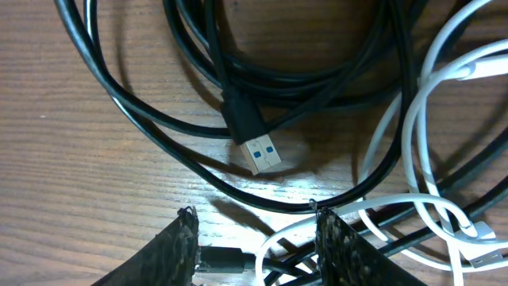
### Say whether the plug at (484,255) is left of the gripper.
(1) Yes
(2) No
2

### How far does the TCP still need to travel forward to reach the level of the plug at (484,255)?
1.3 cm

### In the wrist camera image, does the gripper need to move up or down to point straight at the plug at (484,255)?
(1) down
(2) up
1

